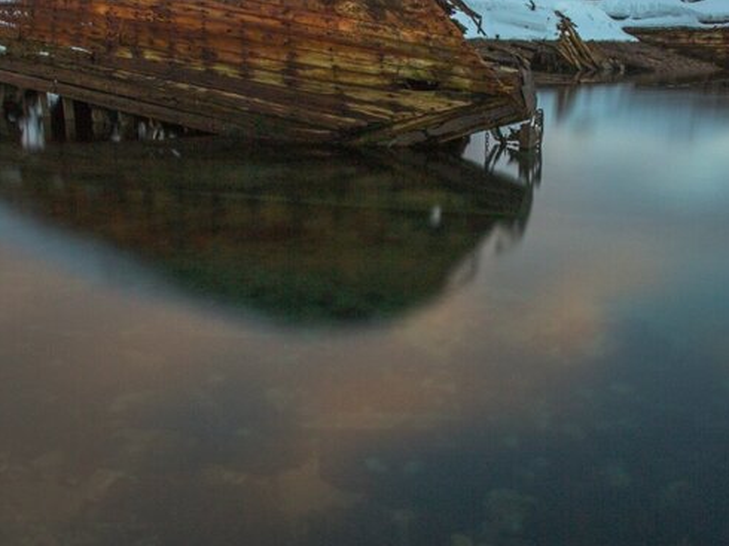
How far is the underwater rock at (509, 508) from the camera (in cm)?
353.1
